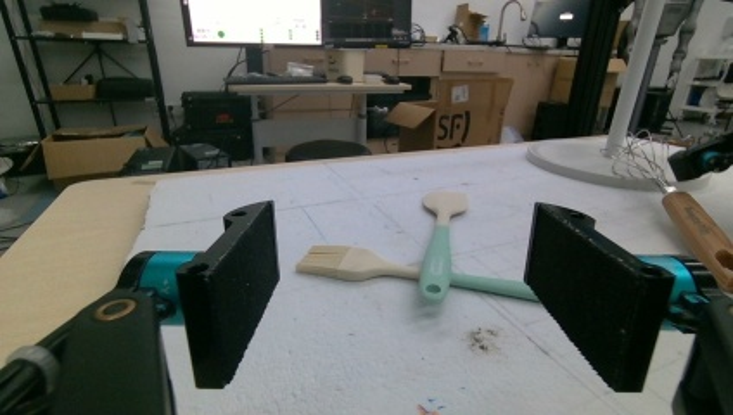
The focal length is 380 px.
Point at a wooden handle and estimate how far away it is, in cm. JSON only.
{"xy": [709, 242], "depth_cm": 25.7}
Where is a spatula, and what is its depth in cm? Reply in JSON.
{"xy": [446, 203], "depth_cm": 36.0}
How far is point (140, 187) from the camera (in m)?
0.44
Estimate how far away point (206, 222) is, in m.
0.32
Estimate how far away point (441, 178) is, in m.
0.44
